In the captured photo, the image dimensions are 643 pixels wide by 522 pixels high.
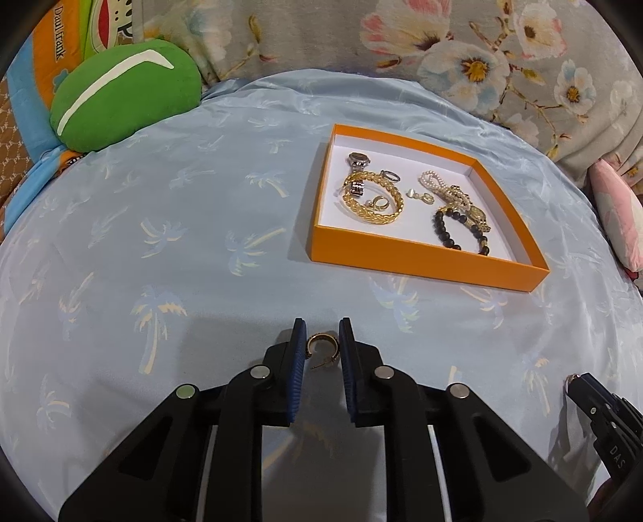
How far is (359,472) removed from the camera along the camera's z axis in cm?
8.5

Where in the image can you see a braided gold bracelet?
[374,197]

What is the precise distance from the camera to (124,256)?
0.15m

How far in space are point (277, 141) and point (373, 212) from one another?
17.3 centimetres

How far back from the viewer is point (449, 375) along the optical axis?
0.396ft

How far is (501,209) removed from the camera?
225 millimetres

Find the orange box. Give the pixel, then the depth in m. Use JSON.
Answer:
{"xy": [422, 263], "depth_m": 0.155}

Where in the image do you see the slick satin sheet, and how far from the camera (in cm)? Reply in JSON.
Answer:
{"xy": [201, 241], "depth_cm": 16.8}

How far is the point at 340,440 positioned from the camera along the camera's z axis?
9.6cm

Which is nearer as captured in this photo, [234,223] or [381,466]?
[381,466]

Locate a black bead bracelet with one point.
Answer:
(462, 233)

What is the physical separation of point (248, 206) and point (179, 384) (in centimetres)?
14.8

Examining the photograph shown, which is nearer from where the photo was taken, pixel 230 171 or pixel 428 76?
pixel 230 171

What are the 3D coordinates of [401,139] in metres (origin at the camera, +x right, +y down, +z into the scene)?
(0.103, -0.157, 0.279)

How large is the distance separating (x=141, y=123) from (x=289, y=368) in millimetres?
494

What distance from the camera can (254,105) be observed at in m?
0.37

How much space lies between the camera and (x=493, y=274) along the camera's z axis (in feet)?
0.51

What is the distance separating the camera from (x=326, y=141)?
30.6cm

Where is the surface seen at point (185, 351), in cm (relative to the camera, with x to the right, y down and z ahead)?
(-7.5, 5.0, 11.5)

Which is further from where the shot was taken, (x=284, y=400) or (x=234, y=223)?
(x=234, y=223)

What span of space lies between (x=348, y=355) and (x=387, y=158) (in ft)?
0.88
